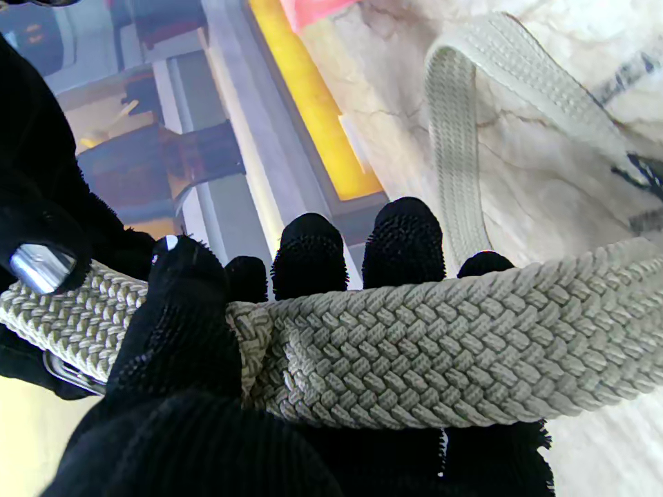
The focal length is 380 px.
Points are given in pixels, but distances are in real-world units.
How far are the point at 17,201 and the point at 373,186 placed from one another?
1.593ft

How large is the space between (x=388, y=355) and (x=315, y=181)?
48.2cm

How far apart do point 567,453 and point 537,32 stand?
12.10 inches

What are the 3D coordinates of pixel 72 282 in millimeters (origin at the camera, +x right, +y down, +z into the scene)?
(-75, 10, 103)

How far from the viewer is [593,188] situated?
0.189 metres

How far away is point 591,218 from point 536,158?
4.4 centimetres

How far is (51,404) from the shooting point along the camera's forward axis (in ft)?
1.282

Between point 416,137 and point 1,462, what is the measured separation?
54.7 centimetres

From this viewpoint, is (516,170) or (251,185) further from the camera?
(251,185)

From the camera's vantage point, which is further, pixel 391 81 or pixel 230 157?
pixel 230 157

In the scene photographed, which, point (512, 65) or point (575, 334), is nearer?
point (575, 334)

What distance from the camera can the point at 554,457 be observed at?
0.338 m

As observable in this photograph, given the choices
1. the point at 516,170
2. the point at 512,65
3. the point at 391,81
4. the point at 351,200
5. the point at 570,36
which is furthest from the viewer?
the point at 351,200

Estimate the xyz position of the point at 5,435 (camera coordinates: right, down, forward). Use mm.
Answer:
(-360, 206, 375)

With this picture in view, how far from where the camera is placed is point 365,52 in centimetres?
41.2

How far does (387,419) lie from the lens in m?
0.088

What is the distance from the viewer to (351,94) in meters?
0.527

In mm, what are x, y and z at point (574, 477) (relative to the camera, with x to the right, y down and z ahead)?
(196, 185, 314)

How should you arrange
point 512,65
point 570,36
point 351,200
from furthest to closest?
1. point 351,200
2. point 512,65
3. point 570,36

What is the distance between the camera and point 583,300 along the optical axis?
0.285 ft

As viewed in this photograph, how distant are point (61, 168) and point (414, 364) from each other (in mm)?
186

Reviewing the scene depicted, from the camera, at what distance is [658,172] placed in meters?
0.154

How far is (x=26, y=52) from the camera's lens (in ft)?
2.344
